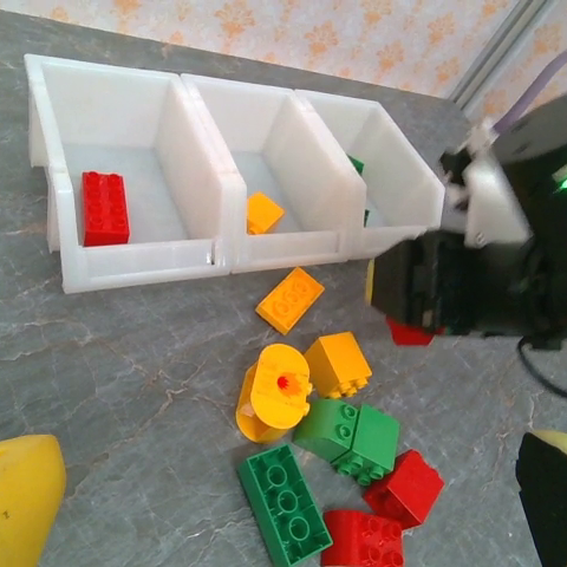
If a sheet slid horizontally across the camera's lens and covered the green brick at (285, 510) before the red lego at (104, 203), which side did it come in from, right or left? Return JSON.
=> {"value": "right"}
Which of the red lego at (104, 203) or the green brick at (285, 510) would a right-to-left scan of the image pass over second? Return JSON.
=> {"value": "the red lego"}
